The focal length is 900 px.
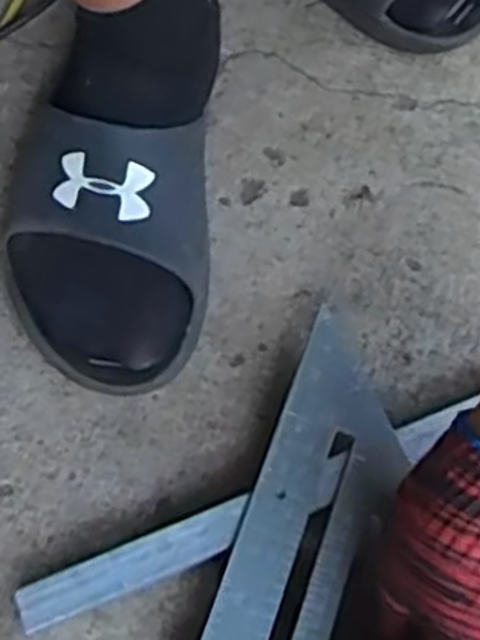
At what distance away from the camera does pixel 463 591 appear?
0.369 m

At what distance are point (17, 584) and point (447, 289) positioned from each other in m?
0.287

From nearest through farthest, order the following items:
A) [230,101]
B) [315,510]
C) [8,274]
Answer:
[315,510] < [8,274] < [230,101]

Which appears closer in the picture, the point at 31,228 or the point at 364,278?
the point at 31,228

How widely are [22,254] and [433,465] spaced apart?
24.0cm

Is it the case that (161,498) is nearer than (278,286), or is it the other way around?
(161,498)

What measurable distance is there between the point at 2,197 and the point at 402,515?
0.968 ft

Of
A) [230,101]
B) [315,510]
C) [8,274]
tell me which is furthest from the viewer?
[230,101]

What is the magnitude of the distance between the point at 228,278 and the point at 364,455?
0.125 metres

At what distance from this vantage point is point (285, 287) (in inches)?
20.76

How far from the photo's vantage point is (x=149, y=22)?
0.478 metres

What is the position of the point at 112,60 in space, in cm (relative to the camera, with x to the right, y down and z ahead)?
(-6.9, -14.2, 47.3)

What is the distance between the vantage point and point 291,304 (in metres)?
0.524

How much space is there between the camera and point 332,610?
44.1 cm

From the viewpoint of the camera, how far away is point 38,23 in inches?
22.68

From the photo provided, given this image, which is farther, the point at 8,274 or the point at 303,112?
the point at 303,112

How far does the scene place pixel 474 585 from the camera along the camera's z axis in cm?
36.8

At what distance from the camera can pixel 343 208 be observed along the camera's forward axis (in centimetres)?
55.2

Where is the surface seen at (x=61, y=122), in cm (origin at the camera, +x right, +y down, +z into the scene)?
(-9.7, -10.7, 47.5)

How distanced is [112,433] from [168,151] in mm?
153

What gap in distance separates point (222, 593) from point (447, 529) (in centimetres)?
11.8

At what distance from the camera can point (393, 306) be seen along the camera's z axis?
21.00 inches

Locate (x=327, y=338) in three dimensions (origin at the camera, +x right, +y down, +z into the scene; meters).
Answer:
(0.047, 0.009, 0.494)
